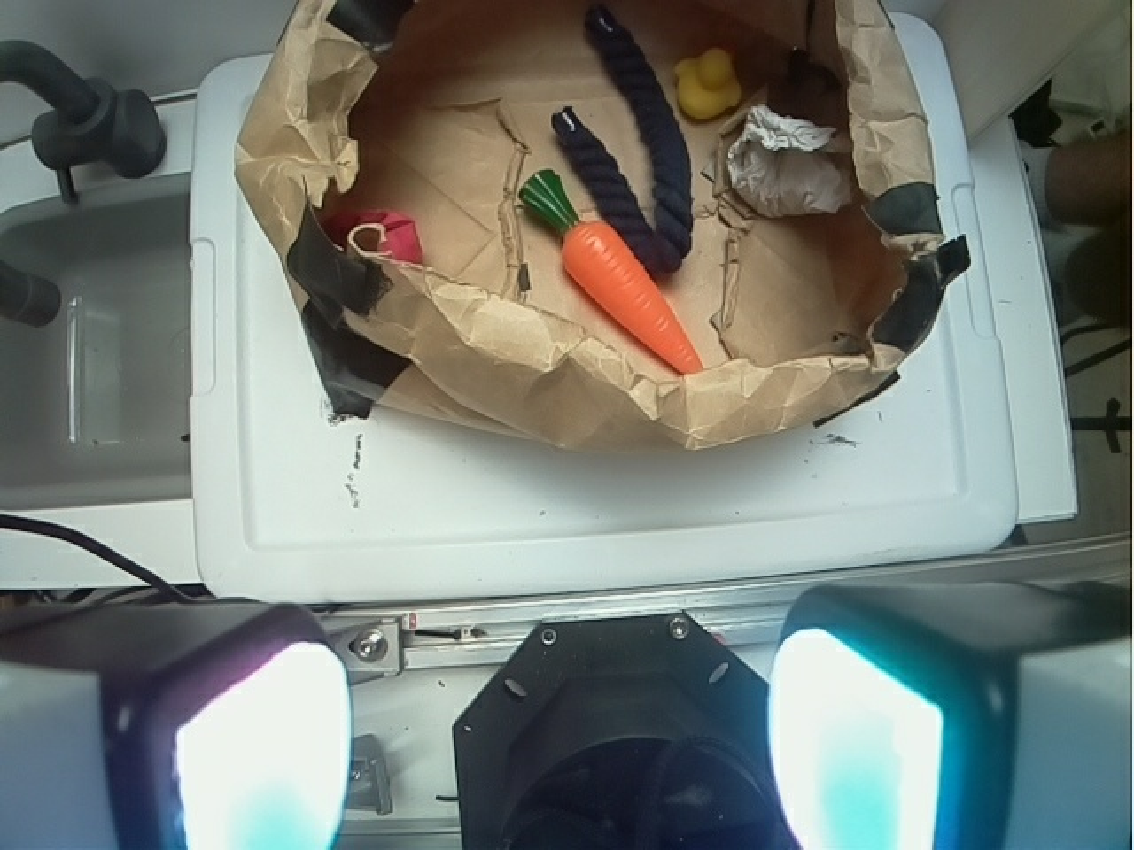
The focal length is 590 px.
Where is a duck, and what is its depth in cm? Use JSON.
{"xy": [706, 78], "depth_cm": 28.2}
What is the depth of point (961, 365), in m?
0.286
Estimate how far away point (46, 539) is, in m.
0.303
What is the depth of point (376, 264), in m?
0.179
